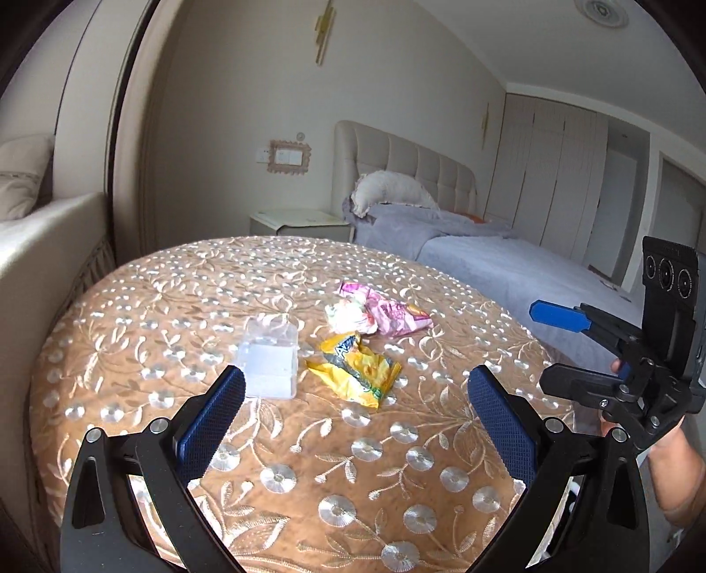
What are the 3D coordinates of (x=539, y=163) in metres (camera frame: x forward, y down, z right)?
(2.505, -1.635, 2.300)

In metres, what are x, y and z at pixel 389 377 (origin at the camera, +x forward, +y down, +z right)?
(0.256, 0.081, 0.034)

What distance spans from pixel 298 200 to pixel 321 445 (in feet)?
5.17

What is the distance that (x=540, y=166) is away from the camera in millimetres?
2504

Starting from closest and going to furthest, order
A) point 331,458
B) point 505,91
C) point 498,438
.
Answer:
1. point 498,438
2. point 331,458
3. point 505,91

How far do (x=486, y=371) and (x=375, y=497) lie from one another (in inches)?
5.02

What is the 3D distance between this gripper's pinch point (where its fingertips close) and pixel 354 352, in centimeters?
11.4

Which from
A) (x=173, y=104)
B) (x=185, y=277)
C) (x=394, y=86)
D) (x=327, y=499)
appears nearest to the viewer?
(x=327, y=499)

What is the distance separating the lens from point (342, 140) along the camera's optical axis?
1.46 m

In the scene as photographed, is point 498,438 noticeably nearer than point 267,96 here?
Yes

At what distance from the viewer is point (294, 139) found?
1.36 metres

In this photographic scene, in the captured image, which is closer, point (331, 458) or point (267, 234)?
point (331, 458)

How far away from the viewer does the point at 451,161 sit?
2.26m

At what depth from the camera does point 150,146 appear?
2.271 ft

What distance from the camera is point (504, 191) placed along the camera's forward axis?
9.779 ft

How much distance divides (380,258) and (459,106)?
2.47m

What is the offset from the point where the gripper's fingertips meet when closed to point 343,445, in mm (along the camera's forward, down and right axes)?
(58, 82, -9)

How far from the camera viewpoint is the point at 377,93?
150.7 cm

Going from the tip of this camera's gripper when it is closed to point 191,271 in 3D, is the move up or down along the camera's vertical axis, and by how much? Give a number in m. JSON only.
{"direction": "up", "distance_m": 0.076}

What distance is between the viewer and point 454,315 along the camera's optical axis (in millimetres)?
426

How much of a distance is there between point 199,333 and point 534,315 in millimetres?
340

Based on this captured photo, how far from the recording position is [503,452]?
0.07m

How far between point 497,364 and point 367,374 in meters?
0.19

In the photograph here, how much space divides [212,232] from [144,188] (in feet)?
2.06

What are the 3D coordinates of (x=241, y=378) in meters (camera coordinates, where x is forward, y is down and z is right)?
(0.104, 0.035, -0.048)

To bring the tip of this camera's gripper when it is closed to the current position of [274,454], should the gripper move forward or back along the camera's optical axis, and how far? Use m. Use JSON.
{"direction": "forward", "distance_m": 0.038}

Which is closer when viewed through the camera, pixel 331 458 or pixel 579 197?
pixel 331 458
